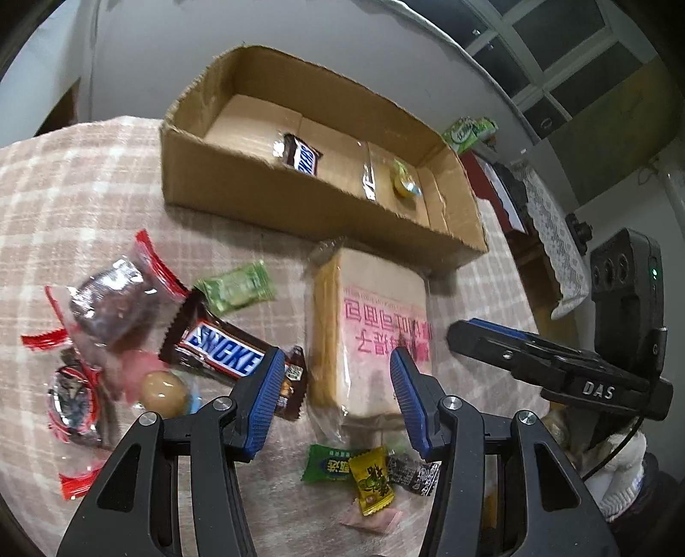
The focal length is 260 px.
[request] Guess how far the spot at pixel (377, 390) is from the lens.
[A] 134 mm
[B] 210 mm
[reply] [A]
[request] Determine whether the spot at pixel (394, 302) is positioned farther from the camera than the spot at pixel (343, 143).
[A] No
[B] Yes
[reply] [A]
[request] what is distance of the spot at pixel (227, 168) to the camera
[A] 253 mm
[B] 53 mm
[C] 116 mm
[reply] [C]
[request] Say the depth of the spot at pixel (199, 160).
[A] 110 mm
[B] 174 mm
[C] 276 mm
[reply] [A]
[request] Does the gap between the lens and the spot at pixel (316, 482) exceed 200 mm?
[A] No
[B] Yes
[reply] [A]
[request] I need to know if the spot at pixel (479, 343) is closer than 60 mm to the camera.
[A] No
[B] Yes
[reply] [A]
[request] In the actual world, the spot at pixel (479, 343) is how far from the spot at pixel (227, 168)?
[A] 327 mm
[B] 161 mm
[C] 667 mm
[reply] [B]
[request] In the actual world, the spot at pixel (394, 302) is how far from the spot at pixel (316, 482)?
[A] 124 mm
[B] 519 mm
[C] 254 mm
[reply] [A]
